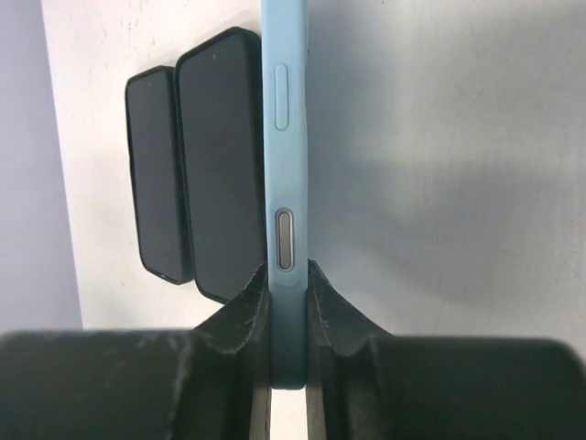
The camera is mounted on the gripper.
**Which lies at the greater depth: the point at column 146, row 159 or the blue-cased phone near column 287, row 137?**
The point at column 146, row 159

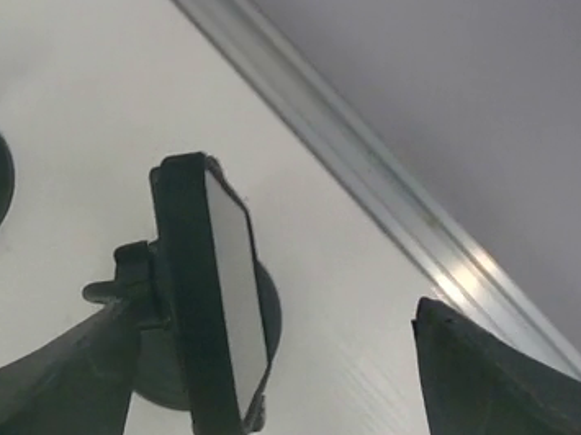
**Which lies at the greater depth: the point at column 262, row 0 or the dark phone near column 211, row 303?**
The point at column 262, row 0

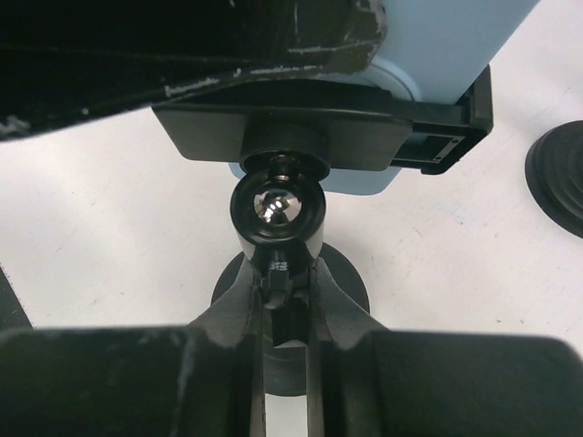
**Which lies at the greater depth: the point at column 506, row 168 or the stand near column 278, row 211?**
The point at column 506, row 168

